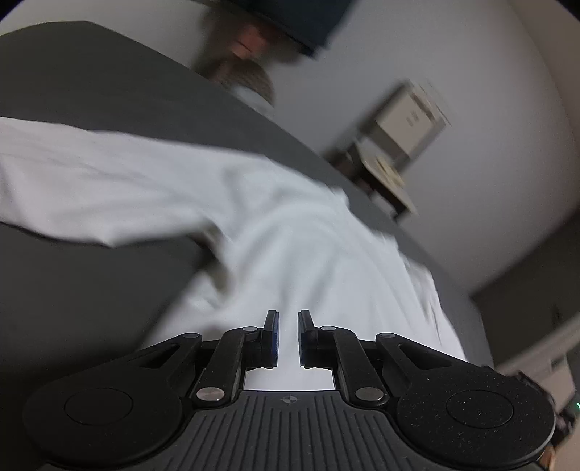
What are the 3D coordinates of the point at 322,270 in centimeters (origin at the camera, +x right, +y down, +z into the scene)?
(4.0, 1.9, 30.4)

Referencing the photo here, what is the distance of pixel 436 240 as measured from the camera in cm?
205.1

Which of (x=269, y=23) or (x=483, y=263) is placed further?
(x=483, y=263)

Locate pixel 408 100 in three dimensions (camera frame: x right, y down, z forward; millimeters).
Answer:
(704, -882, 1292)

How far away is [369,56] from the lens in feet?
3.93

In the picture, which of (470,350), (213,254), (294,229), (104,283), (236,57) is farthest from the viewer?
(236,57)

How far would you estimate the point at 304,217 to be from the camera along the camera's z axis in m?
0.34

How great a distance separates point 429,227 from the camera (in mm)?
1969

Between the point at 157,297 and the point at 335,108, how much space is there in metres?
1.60

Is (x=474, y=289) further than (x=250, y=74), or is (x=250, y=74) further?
(x=474, y=289)

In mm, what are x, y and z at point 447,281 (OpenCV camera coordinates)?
(480, 83, 715)

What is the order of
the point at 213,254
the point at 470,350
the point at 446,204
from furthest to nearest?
the point at 446,204, the point at 470,350, the point at 213,254

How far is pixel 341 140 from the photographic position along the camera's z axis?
1590 millimetres

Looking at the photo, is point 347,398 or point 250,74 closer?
point 347,398

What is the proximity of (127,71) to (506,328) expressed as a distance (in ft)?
9.66

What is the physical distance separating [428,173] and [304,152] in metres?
1.53

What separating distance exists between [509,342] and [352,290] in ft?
8.37

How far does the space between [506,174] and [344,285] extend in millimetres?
2142

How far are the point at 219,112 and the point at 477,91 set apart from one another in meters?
1.75

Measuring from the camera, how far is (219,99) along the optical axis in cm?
41.9

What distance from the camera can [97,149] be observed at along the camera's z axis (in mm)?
202

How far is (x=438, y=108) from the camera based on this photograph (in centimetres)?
133.1

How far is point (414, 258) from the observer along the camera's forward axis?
576 mm
